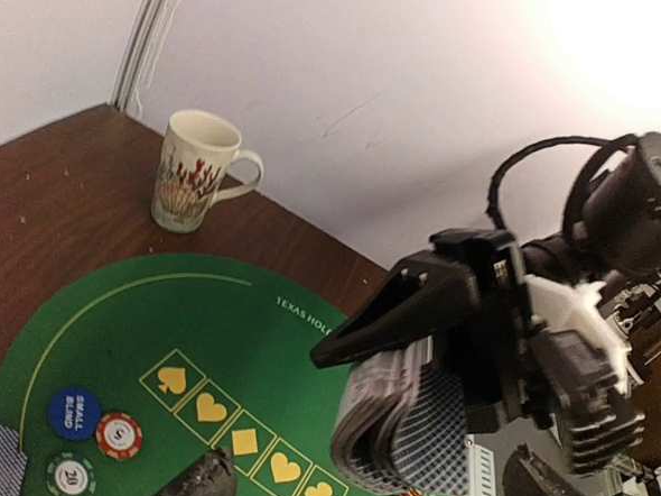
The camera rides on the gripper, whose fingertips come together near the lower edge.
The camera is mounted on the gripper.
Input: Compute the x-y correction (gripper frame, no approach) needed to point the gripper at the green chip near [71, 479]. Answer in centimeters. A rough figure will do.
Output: 22 cm left, 13 cm down
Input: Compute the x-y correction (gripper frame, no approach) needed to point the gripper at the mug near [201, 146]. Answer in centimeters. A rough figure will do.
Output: 19 cm left, 7 cm up
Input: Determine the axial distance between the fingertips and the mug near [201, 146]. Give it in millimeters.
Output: approximately 328 mm
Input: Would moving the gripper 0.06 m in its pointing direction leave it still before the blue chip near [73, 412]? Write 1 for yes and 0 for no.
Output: 1
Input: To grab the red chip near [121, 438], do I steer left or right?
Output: left
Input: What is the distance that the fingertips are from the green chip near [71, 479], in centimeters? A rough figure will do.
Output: approximately 26 cm
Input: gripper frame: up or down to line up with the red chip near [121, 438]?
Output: down
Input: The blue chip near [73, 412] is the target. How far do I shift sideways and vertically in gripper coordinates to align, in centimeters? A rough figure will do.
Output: 25 cm left, 11 cm down
